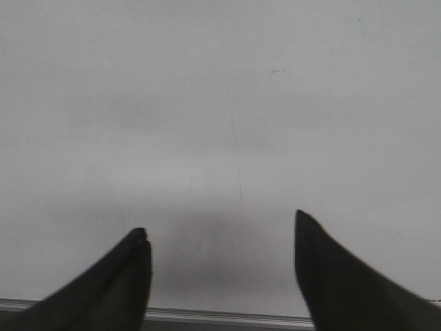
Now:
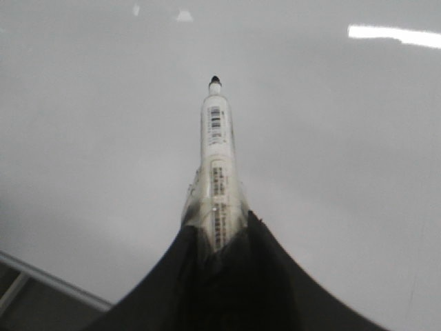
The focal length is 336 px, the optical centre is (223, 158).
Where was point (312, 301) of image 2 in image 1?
on the gripper
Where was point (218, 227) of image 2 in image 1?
moved
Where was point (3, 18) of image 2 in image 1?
out of view
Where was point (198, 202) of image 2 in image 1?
moved
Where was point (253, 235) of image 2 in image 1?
on the gripper
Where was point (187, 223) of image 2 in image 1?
moved
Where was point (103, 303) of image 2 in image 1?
out of view
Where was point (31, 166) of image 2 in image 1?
out of view
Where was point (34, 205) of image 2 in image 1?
out of view
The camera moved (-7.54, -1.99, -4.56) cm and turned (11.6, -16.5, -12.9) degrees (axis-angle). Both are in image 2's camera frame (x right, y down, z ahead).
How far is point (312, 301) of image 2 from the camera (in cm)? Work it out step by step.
In image 1: it moves with the camera, so can't triangulate
Depth by eye ≈ 7.1 cm
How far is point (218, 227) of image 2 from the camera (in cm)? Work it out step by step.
In image 1: it moved, so can't triangulate
Depth by eye ≈ 11.4 cm
